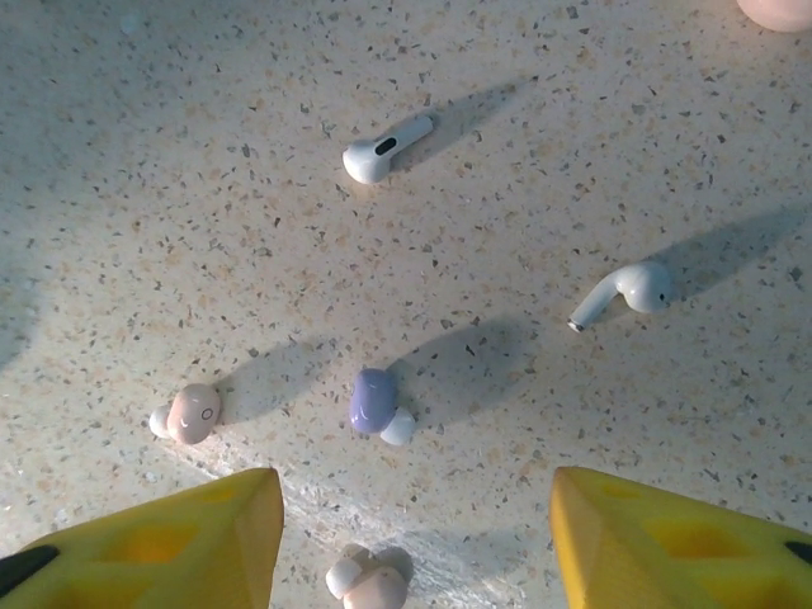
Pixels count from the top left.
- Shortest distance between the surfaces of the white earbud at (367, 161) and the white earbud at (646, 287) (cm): 7.5 cm
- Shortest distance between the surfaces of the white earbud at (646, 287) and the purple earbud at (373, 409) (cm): 5.9 cm
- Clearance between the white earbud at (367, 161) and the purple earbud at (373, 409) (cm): 6.2 cm
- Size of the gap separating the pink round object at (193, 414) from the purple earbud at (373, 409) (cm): 5.0 cm
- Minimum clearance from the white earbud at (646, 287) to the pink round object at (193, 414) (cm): 12.2 cm
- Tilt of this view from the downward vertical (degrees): 9 deg
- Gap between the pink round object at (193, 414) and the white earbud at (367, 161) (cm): 8.8 cm
